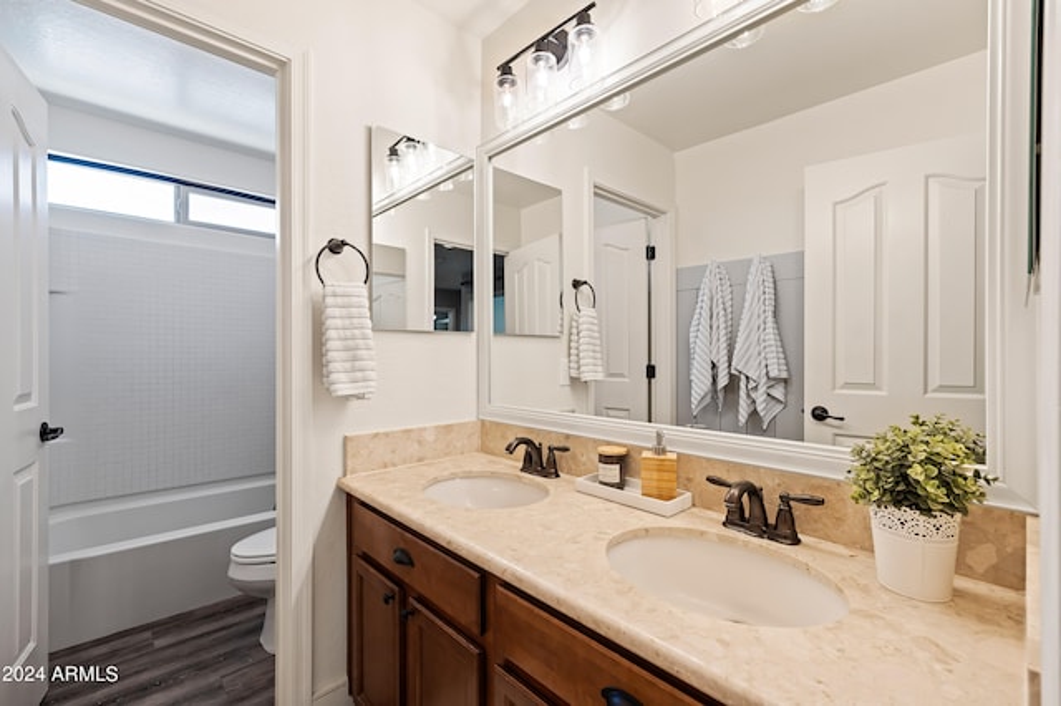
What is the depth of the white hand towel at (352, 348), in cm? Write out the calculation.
Edges: (349, 283), (348, 397)
Real size ≈ 35.2 cm
Size in pixels = √((349 − 348)² + (397 − 283)²) = 114 px
Focal length ≈ 490 px
Distance = focal length × real size ÷ size in pixels = 490 × 35.2 ÷ 114 = 151.3 cm
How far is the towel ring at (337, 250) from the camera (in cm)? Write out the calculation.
Edges: (313, 264), (370, 264)
Real size ≈ 17.9 cm
Size in pixels = 370 − 313 = 57 px
Distance = focal length × real size ÷ size in pixels = 490 × 17.9 ÷ 57 = 153.9 cm
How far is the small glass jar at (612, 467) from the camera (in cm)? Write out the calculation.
Edges: (612, 445), (613, 487)
Real size ≈ 12.2 cm
Size in pixels = √((613 − 612)² + (487 − 445)²) = 42 px
Distance = focal length × real size ÷ size in pixels = 490 × 12.2 ÷ 42 = 142.3 cm
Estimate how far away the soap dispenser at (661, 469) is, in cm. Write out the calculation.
Edges: (659, 429), (659, 500)
Real size ≈ 18.3 cm
Size in pixels = 500 − 429 = 71 px
Distance = focal length × real size ÷ size in pixels = 490 × 18.3 ÷ 71 = 126.3 cm
